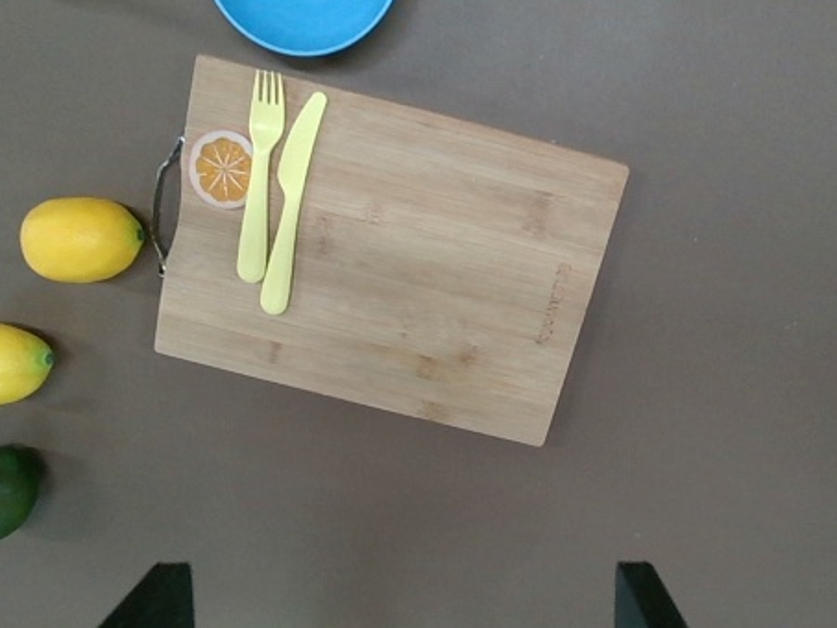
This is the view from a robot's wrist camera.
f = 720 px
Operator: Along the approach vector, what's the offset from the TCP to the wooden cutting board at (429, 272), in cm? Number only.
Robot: 40.1
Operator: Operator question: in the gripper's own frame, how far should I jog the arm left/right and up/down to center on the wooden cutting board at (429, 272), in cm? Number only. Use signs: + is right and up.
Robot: -0.7, 5.4
